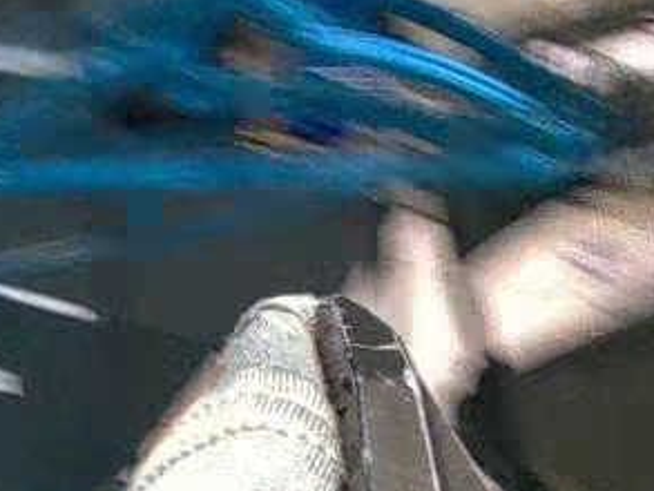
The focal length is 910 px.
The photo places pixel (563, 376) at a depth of 88 centimetres.
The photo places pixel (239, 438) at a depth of 7 centimetres.
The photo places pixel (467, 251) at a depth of 87 centimetres.
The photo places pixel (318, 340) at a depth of 9 centimetres.
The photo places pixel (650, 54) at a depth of 81 centimetres.
